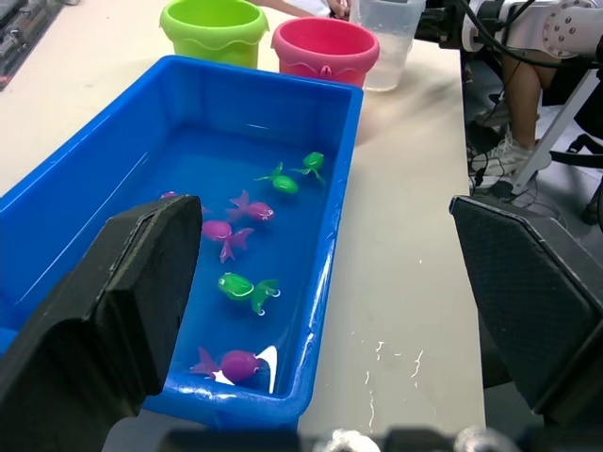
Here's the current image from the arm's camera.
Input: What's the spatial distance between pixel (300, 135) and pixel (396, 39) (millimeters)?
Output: ~197 mm
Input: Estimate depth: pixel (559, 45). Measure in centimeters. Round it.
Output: ~40 cm
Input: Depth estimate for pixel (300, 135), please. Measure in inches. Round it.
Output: ~14 in
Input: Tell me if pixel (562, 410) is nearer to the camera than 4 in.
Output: yes
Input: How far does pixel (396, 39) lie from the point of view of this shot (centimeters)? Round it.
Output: ~44 cm
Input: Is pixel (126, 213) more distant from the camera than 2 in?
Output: yes
